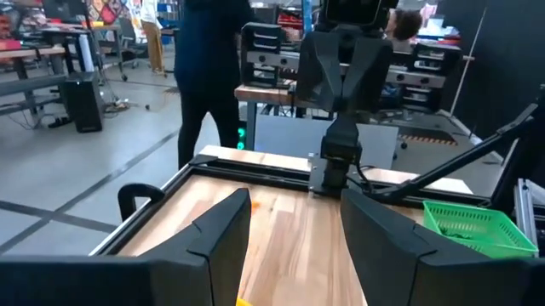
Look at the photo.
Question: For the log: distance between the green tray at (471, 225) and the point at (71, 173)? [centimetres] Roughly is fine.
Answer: ~275cm

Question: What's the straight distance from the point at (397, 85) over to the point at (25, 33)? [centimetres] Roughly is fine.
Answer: ~430cm

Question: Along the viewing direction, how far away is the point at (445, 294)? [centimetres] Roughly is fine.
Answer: ~5cm

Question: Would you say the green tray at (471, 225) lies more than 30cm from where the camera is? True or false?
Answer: true

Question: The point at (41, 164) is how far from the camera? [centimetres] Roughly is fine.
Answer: ~241cm

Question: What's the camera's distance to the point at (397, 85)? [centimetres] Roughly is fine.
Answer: ~24cm

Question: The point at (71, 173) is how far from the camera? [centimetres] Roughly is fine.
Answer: ~231cm

